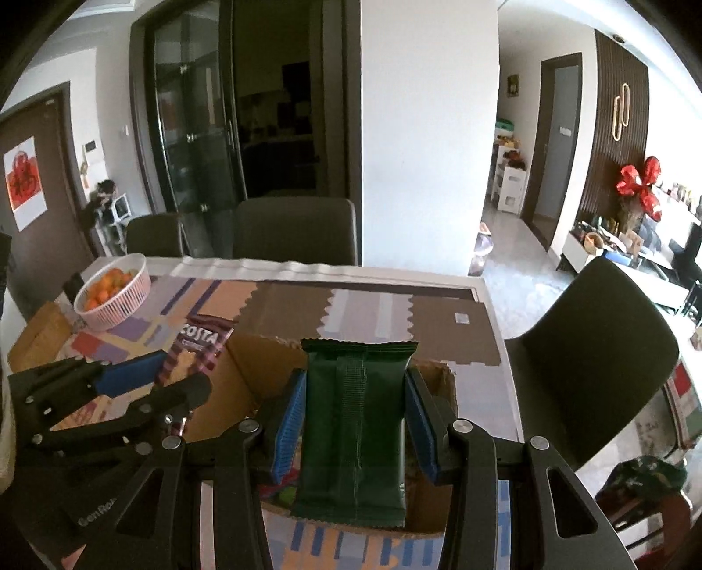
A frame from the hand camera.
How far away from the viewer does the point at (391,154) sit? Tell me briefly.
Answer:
109.4 cm from the camera.
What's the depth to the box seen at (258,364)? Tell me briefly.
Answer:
It's roughly 27.8 cm from the lens.
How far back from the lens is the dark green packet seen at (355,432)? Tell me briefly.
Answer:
Estimated at 9.9 cm.
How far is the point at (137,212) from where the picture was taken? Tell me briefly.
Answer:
It's roughly 153.3 cm from the lens.
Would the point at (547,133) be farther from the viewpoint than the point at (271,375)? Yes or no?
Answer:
Yes.
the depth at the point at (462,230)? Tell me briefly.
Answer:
I'd estimate 127.7 cm.
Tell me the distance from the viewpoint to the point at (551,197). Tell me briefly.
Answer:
235.1 cm.
